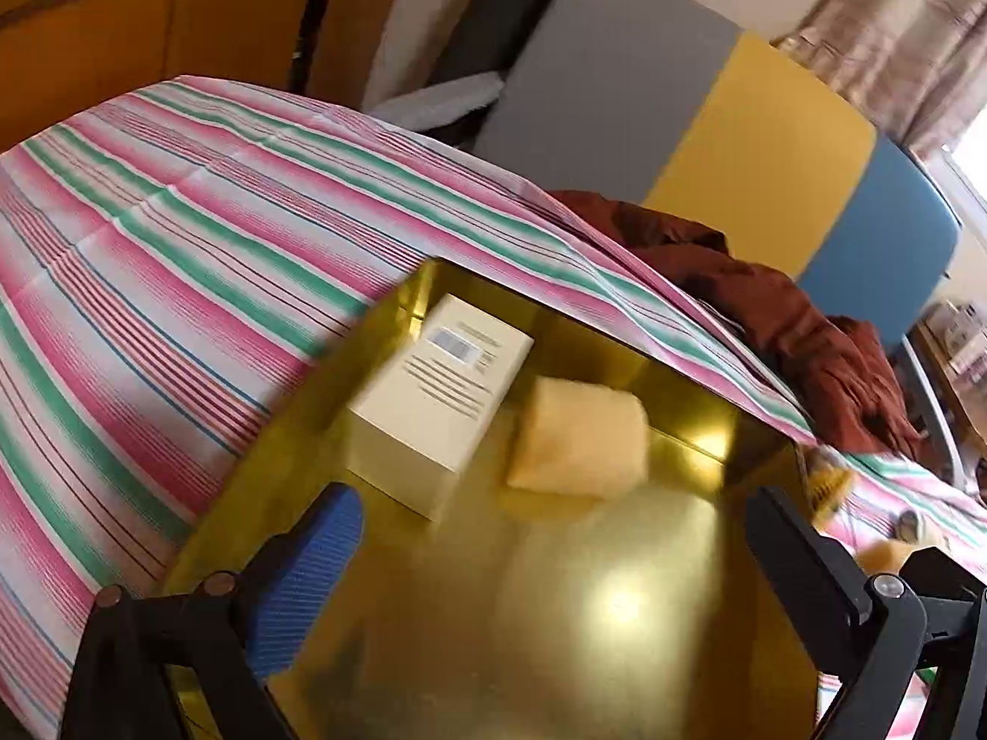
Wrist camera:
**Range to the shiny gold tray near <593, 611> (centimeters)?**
Roughly 20.7 centimeters from the viewpoint.

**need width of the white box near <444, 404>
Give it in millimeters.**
Looks like 55 millimeters.

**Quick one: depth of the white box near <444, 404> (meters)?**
0.195 meters, roughly.

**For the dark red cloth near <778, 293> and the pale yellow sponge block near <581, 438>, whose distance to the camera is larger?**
The dark red cloth is further away.

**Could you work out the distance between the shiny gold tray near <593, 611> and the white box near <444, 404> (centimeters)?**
13.0 centimeters or so.

